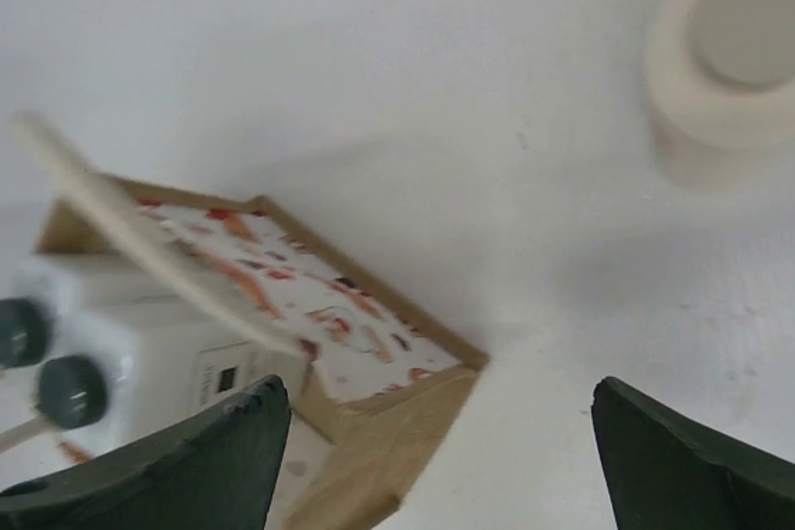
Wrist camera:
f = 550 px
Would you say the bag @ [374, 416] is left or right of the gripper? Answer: left
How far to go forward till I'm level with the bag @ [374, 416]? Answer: about 0.038 metres
